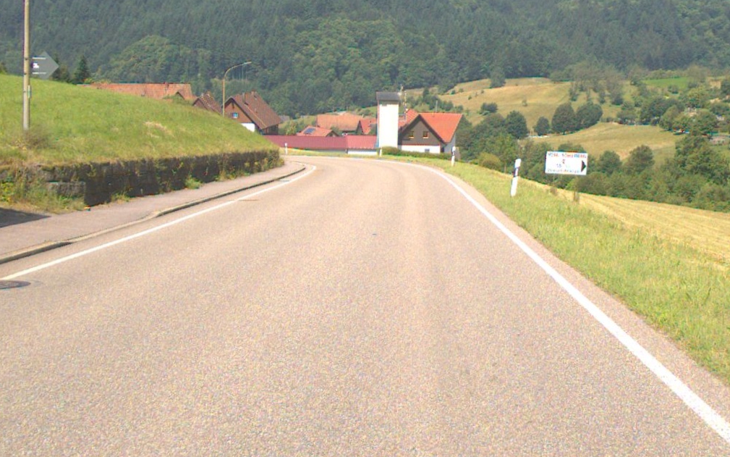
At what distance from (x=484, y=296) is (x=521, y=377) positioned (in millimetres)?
3895

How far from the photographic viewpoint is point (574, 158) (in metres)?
39.1

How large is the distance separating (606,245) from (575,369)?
27.0ft

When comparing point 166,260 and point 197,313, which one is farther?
point 166,260

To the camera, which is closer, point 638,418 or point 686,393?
point 638,418

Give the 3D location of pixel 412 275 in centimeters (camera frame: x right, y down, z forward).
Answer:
(55, 51, 1347)

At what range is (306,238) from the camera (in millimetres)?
18403

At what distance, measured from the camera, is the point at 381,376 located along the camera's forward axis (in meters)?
7.73

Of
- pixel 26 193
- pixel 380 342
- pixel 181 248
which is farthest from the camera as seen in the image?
pixel 26 193

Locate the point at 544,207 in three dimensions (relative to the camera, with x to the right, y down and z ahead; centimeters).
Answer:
(384, -42, 2486)

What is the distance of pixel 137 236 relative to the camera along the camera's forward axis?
19105mm

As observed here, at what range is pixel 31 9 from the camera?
2399cm

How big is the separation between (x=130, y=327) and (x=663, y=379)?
4541mm

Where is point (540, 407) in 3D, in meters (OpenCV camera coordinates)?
(1.02, 0.99, 6.84)

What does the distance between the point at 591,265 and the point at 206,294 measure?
189 inches

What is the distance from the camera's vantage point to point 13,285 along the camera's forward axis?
1257cm

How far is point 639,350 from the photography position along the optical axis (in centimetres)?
861

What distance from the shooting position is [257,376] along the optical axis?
784cm

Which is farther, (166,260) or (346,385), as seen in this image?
(166,260)

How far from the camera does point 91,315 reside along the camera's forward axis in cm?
1062

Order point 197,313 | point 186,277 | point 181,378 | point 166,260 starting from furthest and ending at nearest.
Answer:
point 166,260
point 186,277
point 197,313
point 181,378

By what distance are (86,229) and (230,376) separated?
1283 cm

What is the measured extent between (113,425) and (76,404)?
2.14 ft
